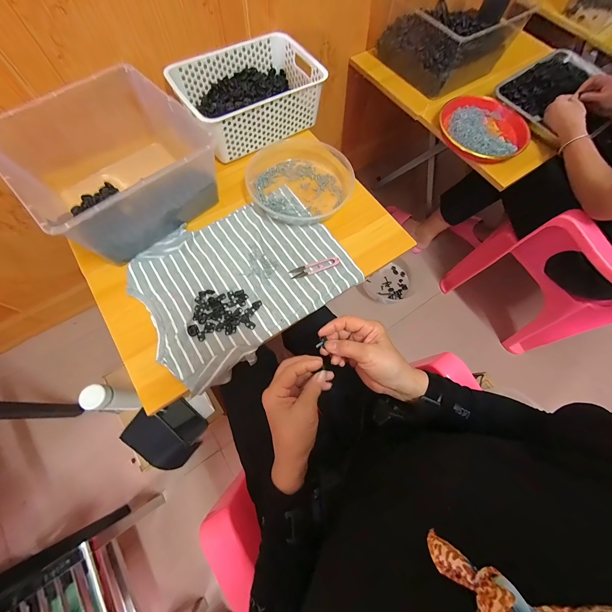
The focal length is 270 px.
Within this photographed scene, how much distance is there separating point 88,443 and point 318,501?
852 millimetres

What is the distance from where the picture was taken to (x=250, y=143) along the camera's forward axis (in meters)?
0.620

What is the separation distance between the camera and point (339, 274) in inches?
21.03

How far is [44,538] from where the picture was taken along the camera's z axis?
78.9cm

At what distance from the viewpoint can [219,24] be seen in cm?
57.9

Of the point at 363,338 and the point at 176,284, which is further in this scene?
the point at 176,284

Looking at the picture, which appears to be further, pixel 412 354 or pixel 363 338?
pixel 412 354

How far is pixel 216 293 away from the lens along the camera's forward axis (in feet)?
1.667

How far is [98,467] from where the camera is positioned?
81.9 centimetres

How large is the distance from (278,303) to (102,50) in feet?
1.925

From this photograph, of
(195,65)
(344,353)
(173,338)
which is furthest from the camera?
(195,65)

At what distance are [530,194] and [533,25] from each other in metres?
0.938

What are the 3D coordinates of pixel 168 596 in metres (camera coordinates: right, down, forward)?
(-0.369, 0.781, 0.725)

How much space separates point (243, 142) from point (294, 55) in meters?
0.268

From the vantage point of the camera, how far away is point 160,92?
50.1cm

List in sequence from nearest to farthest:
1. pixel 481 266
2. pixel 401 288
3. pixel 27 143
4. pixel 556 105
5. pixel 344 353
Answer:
1. pixel 344 353
2. pixel 27 143
3. pixel 556 105
4. pixel 481 266
5. pixel 401 288

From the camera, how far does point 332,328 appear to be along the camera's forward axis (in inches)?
14.63

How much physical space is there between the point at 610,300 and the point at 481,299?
0.348 m

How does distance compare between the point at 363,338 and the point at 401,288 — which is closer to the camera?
the point at 363,338

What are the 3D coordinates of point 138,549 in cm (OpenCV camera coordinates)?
(-46.5, 67.6, 74.9)

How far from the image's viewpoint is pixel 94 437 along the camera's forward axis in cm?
82.3

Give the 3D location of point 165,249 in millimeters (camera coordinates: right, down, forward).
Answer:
(-279, -112, 538)

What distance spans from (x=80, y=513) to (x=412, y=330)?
127.8cm
